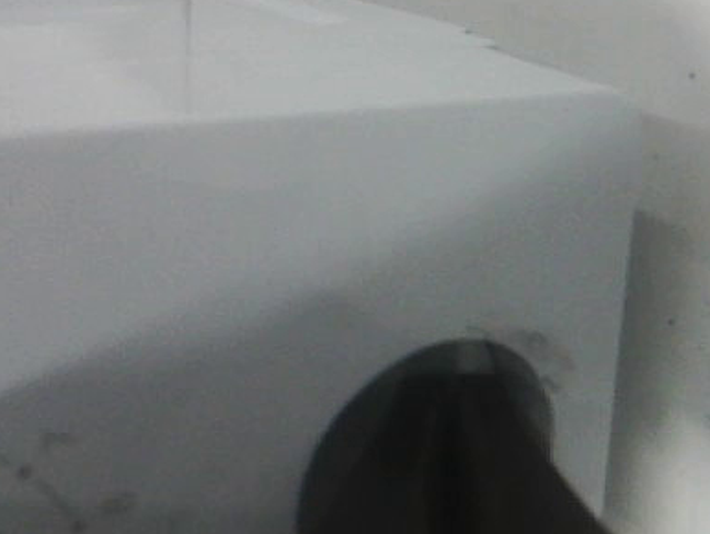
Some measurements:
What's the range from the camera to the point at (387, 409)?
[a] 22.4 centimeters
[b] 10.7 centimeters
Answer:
[b] 10.7 centimeters
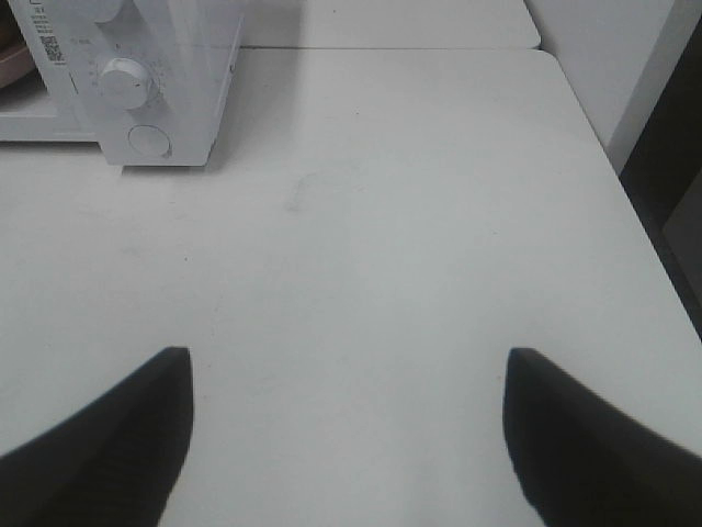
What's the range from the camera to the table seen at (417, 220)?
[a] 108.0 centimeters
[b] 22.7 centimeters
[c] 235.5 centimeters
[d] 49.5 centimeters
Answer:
[d] 49.5 centimeters
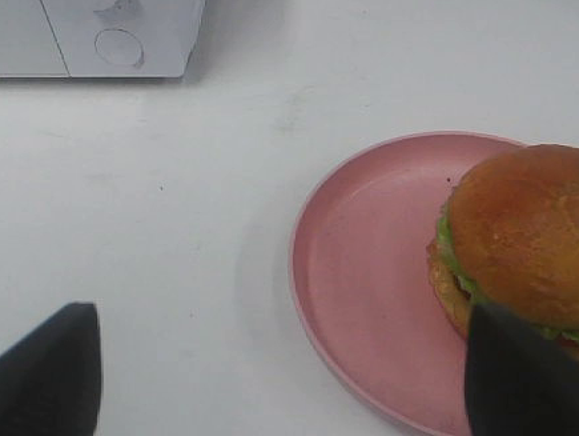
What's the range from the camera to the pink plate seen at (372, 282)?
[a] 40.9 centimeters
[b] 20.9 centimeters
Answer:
[a] 40.9 centimeters
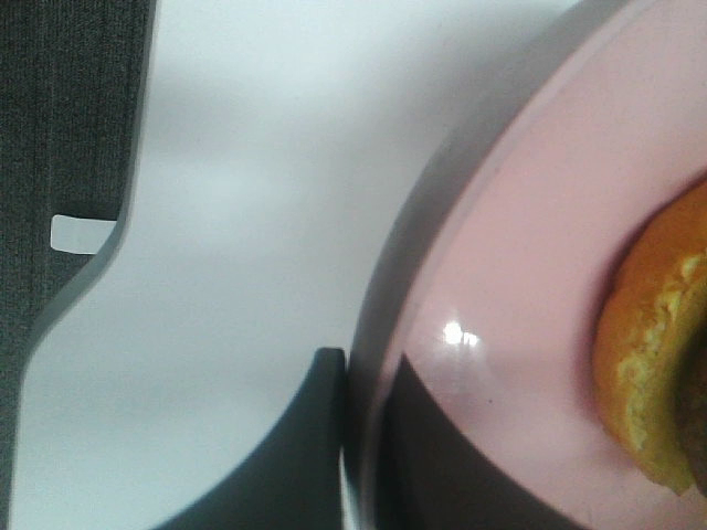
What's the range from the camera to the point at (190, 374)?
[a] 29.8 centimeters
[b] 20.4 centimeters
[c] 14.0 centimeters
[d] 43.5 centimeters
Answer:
[b] 20.4 centimeters
